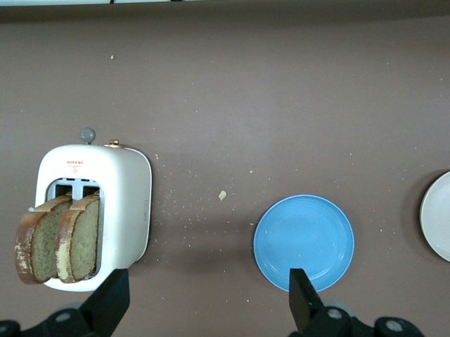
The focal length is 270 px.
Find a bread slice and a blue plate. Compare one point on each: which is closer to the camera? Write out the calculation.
Bread slice: pixel (36, 231), depth: about 33.6 cm
Blue plate: pixel (305, 233), depth: about 55.0 cm
Compare the depths: 33.6 < 55.0
Closer to the camera: bread slice
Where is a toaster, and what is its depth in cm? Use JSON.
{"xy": [114, 170], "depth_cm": 40.0}
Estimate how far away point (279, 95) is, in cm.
55.0
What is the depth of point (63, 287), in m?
0.398
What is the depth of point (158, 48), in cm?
55.0
